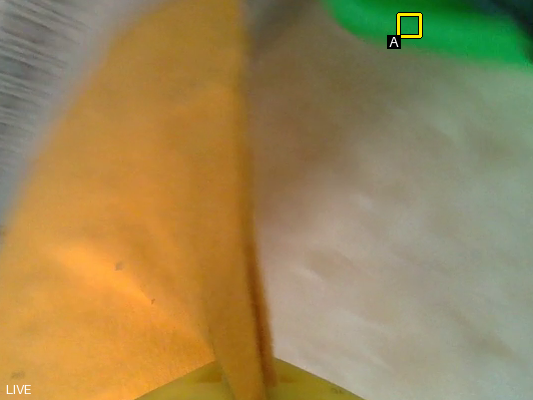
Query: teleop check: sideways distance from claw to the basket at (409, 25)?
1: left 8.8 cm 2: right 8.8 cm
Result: 2: right 8.8 cm
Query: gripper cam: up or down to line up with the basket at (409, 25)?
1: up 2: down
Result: 1: up
